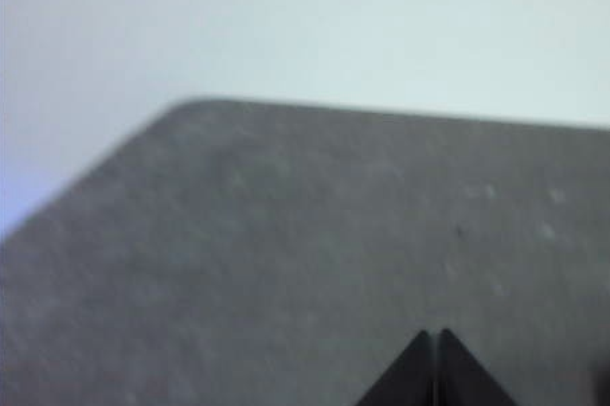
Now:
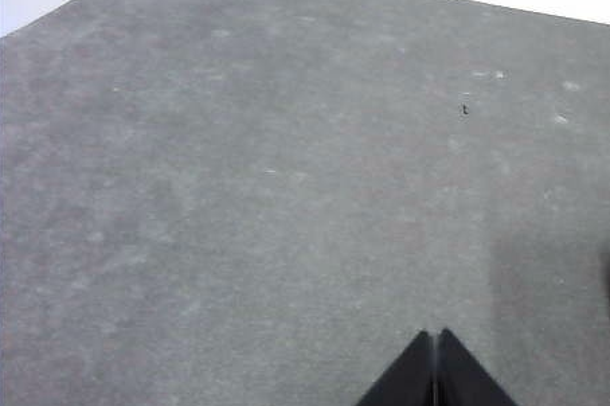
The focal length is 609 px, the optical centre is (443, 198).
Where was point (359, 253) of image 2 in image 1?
hidden
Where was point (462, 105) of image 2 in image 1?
[457, 227]
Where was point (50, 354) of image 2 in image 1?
out of view
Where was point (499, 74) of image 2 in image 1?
[489, 191]
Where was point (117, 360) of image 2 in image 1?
out of view
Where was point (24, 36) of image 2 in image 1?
[60, 203]
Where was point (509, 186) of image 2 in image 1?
[503, 307]
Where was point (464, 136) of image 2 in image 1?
[459, 260]
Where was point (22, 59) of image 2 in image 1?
[58, 227]
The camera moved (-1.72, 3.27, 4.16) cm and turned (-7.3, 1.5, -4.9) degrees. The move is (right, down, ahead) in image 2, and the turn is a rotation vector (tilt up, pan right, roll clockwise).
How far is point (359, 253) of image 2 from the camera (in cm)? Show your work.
In image 1: hidden, so can't triangulate
Estimated depth ≈ 32.3 cm
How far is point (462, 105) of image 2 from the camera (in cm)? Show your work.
In image 1: (457, 227)
Lens distortion: small
Corrected for the turn = (457, 227) rotated by (7.3, -1.5, 4.9) degrees = (442, 150)
Shift in y = 150 − 105 = 45 px
Pixels from centre = 150 − 198 = -48 px
Depth = (focal length × move down − pixels from centre × move ahead) / shift = (609 × 3.27 − (-48) × 4.16) / 45 = (1991.43 − (-199.68)) / 45 = 2191.11 / 45 = 48.7 cm
